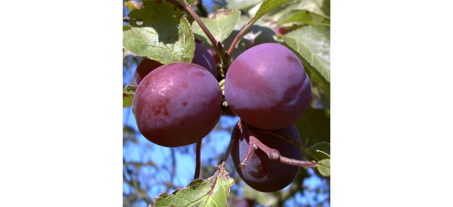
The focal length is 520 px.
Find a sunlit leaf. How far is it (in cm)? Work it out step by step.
Position in the image: (314, 47)
Opposite edges: (299, 28), (331, 80)
Span in pixels = sqrt((331 - 299)^2 + (80 - 28)^2) = 61 px
Physical span ≈ 3.6 cm
Distance = focal length * physical span / span in pixels = 520 * 3.6 / 61 = 30.7 cm
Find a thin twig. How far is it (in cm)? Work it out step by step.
Position in the image: (269, 152)
Opposite edges: (249, 144), (328, 166)
Span in pixels = sqrt((328 - 249)^2 + (166 - 144)^2) = 82 px
Physical span ≈ 3.4 cm
Distance = focal length * physical span / span in pixels = 520 * 3.4 / 82 = 21.6 cm
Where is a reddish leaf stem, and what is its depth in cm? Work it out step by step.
Position in the image: (295, 143)
Opposite edges: (258, 129), (325, 158)
Span in pixels = sqrt((325 - 258)^2 + (158 - 129)^2) = 73 px
Physical span ≈ 3.3 cm
Distance = focal length * physical span / span in pixels = 520 * 3.3 / 73 = 23.5 cm
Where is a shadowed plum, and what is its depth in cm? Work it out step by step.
Position in the image: (177, 105)
Opposite edges: (137, 125), (218, 83)
Span in pixels = sqrt((218 - 137)^2 + (125 - 83)^2) = 91 px
Physical span ≈ 3.8 cm
Distance = focal length * physical span / span in pixels = 520 * 3.8 / 91 = 21.7 cm
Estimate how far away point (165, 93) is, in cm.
21.6
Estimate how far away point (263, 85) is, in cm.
21.2
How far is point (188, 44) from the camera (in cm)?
24.7
